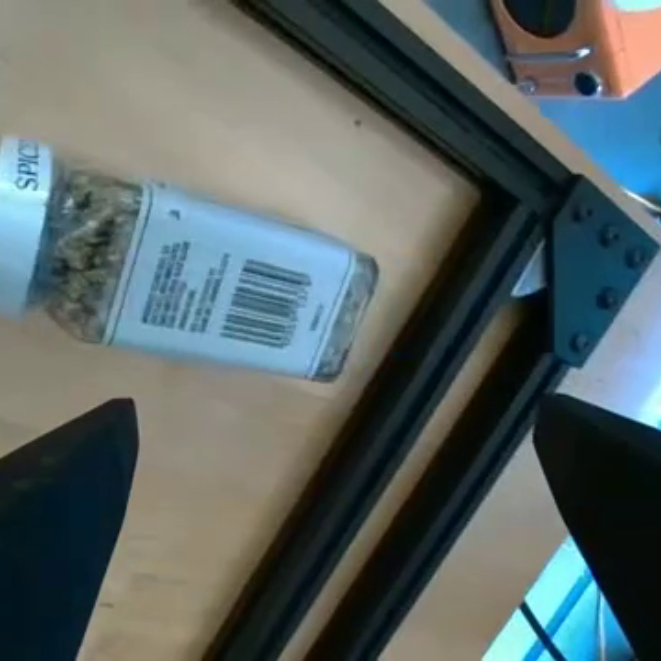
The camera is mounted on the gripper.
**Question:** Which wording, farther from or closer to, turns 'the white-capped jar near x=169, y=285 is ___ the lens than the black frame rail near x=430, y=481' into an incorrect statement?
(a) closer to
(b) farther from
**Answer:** (b) farther from

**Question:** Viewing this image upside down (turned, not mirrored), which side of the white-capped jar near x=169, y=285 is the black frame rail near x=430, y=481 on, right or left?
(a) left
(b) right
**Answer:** (a) left

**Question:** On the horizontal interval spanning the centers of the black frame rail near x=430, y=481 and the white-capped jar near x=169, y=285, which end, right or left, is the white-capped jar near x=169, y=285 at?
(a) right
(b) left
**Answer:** (b) left

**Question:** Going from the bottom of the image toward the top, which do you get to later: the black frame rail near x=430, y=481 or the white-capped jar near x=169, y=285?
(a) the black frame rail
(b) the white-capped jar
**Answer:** (b) the white-capped jar

